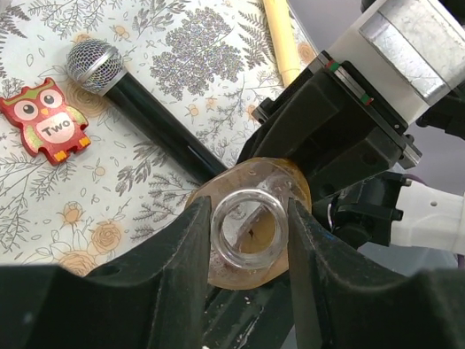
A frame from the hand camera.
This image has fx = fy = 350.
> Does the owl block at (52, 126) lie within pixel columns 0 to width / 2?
yes
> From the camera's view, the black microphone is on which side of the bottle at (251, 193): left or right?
left
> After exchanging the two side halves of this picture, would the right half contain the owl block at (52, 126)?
yes
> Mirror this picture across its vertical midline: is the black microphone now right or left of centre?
right
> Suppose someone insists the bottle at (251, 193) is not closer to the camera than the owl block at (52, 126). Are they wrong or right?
wrong
